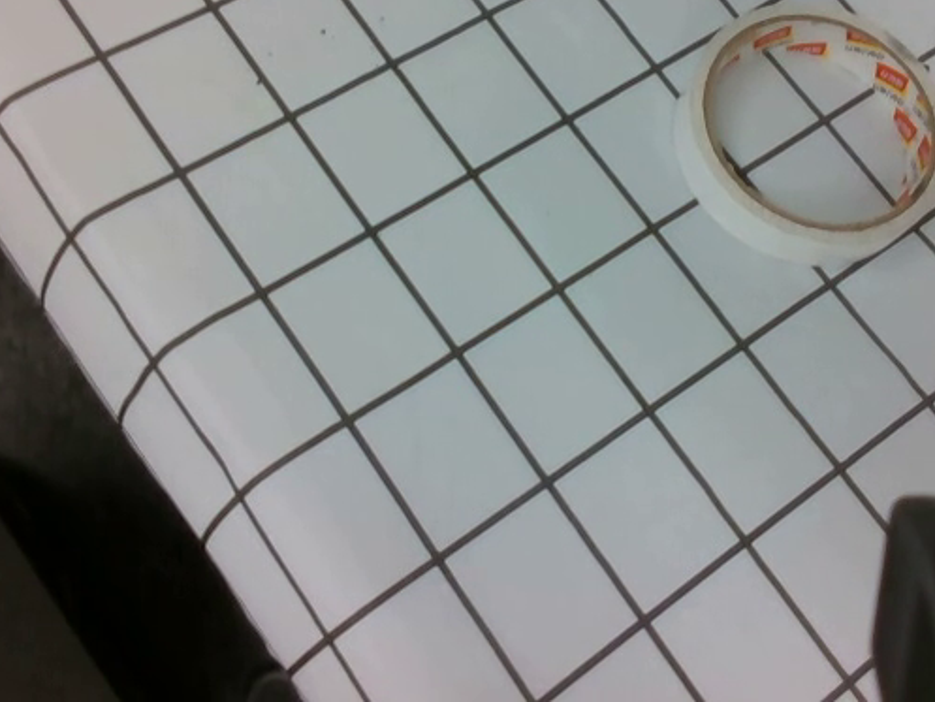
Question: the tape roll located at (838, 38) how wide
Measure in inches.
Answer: About 3.5 inches.

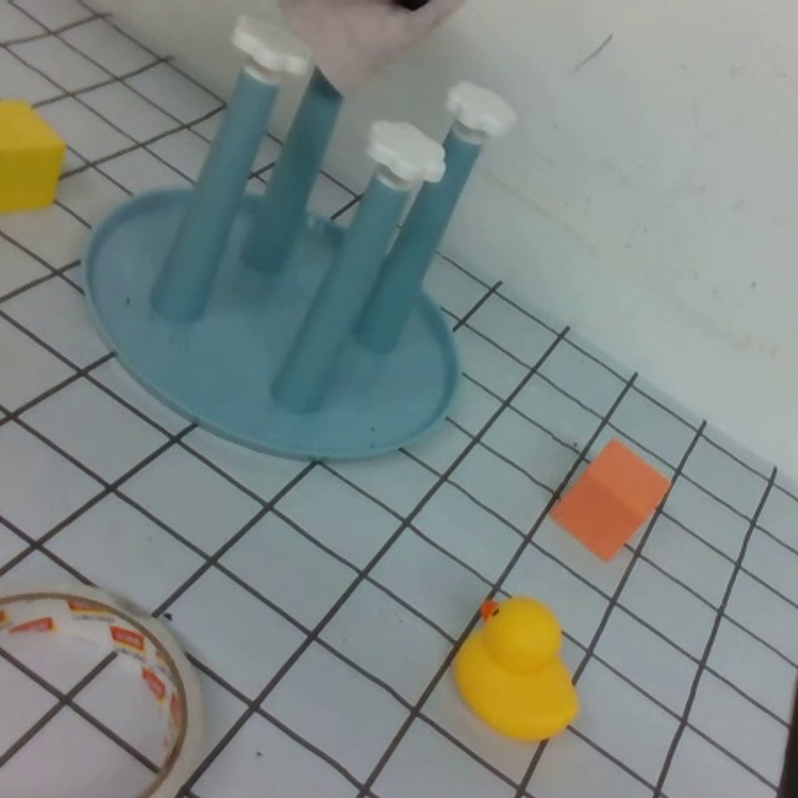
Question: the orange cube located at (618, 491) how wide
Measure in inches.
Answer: About 1.9 inches.

